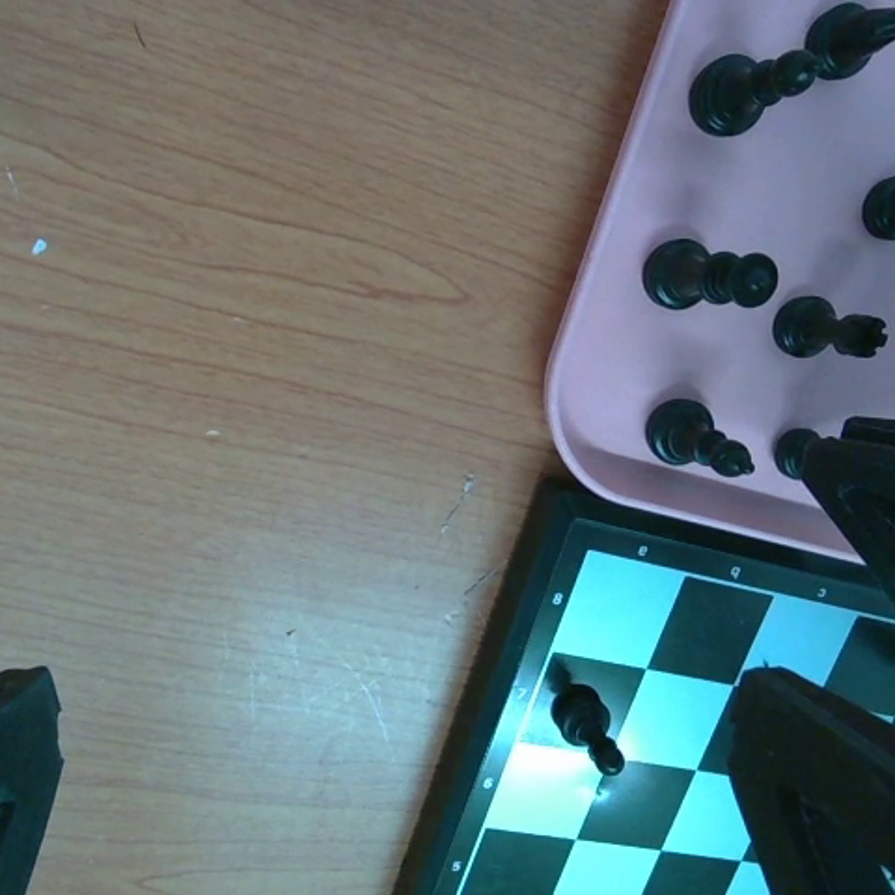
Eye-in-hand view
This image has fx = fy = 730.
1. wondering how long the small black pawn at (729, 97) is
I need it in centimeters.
3.0 centimeters
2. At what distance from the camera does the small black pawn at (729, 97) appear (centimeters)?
18.2 centimeters
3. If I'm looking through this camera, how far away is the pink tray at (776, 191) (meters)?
0.200 meters
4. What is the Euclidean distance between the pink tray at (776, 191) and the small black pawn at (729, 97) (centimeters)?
3.3 centimeters
